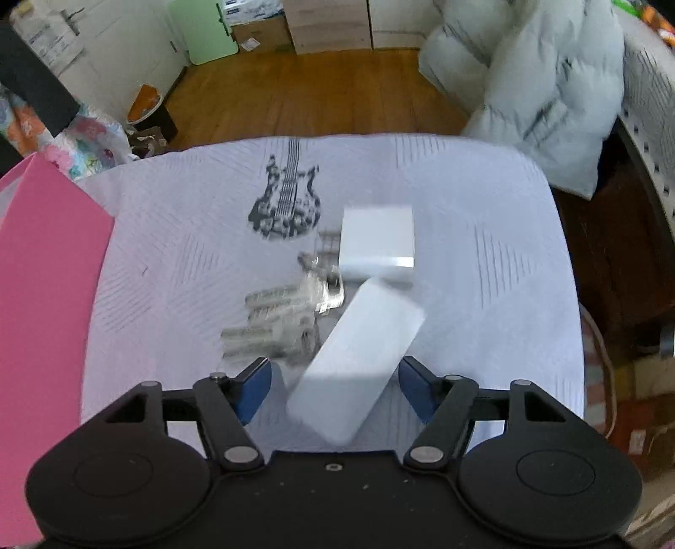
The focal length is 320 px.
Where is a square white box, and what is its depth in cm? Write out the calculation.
Location: (378, 241)
Edges: (339, 243), (414, 244)
Apparent size = √((414 − 339)² + (244 − 243)²) = 75 px
Real size ≈ 4.0 cm
Distance from the camera = focal length × real size ÷ apparent size = 320 × 4.0 ÷ 75 = 17.1 cm
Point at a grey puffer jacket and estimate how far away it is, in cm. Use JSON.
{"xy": [544, 80], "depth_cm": 35.5}
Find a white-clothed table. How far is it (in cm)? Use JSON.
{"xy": [485, 237], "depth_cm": 17.9}
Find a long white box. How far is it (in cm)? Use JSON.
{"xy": [359, 359], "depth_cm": 13.8}
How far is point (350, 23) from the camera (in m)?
1.245
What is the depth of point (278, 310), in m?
0.181
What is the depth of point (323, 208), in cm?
20.1
